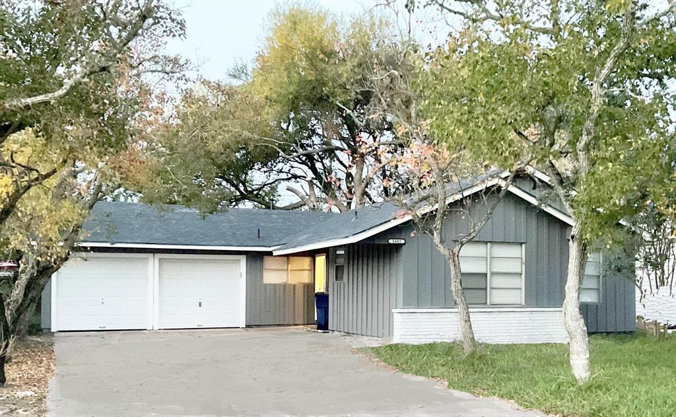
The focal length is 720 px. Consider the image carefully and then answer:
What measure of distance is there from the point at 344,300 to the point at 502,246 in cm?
420

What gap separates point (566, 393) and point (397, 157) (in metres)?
6.80

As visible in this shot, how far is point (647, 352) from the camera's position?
13.9m

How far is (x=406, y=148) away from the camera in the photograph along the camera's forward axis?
55.3 ft

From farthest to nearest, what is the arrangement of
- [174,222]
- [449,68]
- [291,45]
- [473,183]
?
1. [291,45]
2. [174,222]
3. [473,183]
4. [449,68]

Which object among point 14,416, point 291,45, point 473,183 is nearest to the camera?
point 14,416

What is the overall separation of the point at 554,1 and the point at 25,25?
699cm

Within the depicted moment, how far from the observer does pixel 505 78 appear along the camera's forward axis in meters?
9.83

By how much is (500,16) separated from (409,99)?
6.58 meters

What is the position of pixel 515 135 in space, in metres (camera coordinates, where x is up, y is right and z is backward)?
(1.09, 2.66, -10.77)

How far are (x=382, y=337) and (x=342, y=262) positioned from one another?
275cm

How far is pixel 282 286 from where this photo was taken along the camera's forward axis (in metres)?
20.9

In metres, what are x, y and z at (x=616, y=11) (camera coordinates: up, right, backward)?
(2.49, 3.51, -9.09)

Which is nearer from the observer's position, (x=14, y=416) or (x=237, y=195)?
(x=14, y=416)

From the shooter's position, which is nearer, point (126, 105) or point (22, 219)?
point (126, 105)

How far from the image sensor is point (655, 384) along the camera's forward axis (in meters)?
9.79

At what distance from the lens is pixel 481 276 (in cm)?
1673

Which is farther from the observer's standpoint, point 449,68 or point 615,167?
point 449,68

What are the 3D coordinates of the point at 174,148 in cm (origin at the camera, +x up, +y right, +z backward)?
(157, -428, -1886)

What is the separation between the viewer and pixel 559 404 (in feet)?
28.8

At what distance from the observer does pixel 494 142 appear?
9.85 m

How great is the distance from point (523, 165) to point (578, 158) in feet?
5.70

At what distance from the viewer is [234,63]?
35.2 metres
